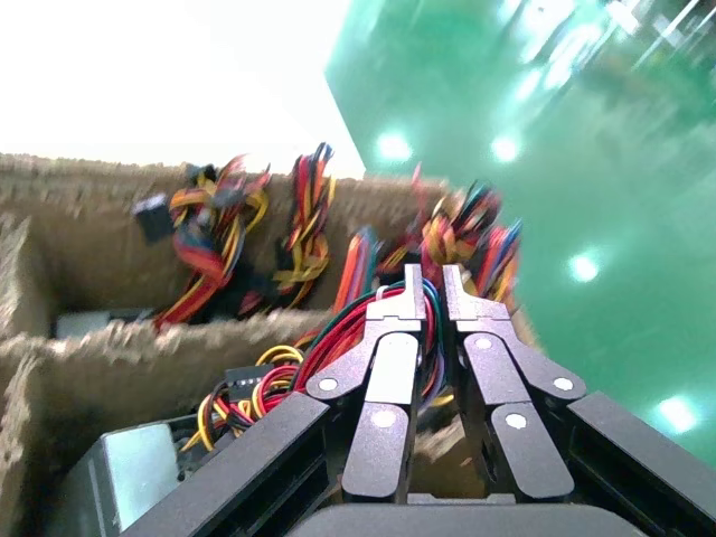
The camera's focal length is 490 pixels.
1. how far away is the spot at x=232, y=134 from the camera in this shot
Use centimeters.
62.2 centimeters
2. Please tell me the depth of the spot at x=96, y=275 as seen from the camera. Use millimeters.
340 millimeters
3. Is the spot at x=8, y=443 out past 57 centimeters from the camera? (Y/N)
N
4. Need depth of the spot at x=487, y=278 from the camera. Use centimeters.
30.1 centimeters
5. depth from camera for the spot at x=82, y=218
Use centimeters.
29.5 centimeters
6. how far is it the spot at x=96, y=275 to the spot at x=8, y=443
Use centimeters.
13.4 centimeters
